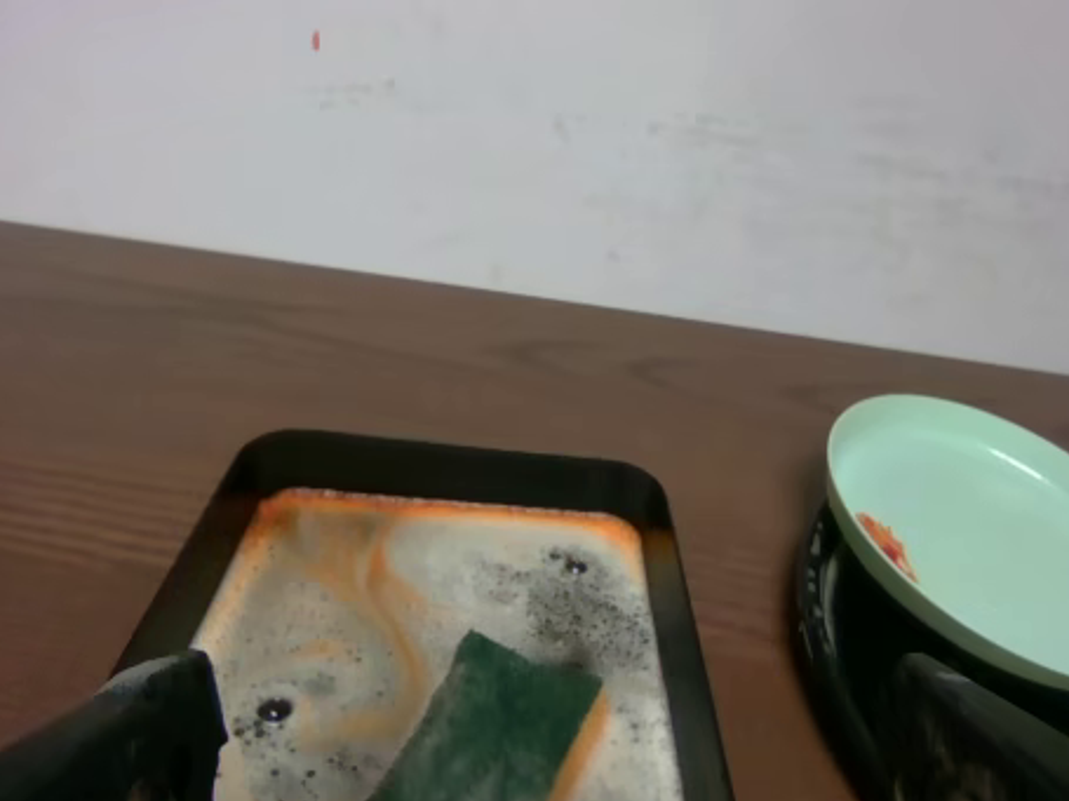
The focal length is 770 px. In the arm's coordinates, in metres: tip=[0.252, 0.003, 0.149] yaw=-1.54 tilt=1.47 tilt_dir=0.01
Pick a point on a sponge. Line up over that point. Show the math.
Sponge: pixel (464, 790)
Spot straight below the gripper: below the image
Offset right in the image: about -0.006 m
Offset up in the image: about 0.069 m
Image right, in the arm's axes = (cos(yaw), sin(yaw)) = (cos(-1.54), sin(-1.54)) = (0.031, -1.000)
Image up, in the arm's axes = (-sin(yaw), cos(yaw)) = (1.000, 0.031)
Move = offset right * image right + offset up * image up = -0.006 * (0.031, -1.000) + 0.069 * (1.000, 0.031) = (0.069, 0.008) m
New position = tip + move = (0.252, 0.003) + (0.069, 0.008) = (0.321, 0.011) m
Length of the move = sqrt(0.069^2 + 0.008^2) = 0.069 m
Lined up before moving (within 0.02 m)? 0.069 >= 0.02, so no
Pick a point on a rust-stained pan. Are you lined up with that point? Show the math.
Rust-stained pan: pixel (381, 543)
Spot straight below the gripper: below the image
Offset right in the image: about -0.052 m
Offset up in the image: about 0.191 m
Image right, in the arm's axes = (cos(yaw), sin(yaw)) = (cos(-1.54), sin(-1.54)) = (0.031, -1.000)
Image up, in the arm's axes = (-sin(yaw), cos(yaw)) = (1.000, 0.031)
Move = offset right * image right + offset up * image up = -0.052 * (0.031, -1.000) + 0.191 * (1.000, 0.031) = (0.189, 0.058) m
New position = tip + move = (0.252, 0.003) + (0.189, 0.058) = (0.441, 0.061) m
Length of the move = sqrt(0.189^2 + 0.058^2) = 0.198 m
Lined up (within 0.02 m)? 0.198 >= 0.02, so no
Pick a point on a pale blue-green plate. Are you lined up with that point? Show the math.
Pale blue-green plate: pixel (1027, 562)
Spot straight below the gripper: below the image
Offset right in the image: about 0.259 m
Offset up in the image: about 0.219 m
Image right, in the arm's axes = (cos(yaw), sin(yaw)) = (cos(-1.54), sin(-1.54)) = (0.031, -1.000)
Image up, in the arm's axes = (-sin(yaw), cos(yaw)) = (1.000, 0.031)
Move = offset right * image right + offset up * image up = 0.259 * (0.031, -1.000) + 0.219 * (1.000, 0.031) = (0.227, -0.252) m
New position = tip + move = (0.252, 0.003) + (0.227, -0.252) = (0.479, -0.249) m
Length of the move = sqrt(0.227^2 + (-0.252)^2) = 0.339 m
Lined up (within 0.02 m)? 0.339 >= 0.02, so no
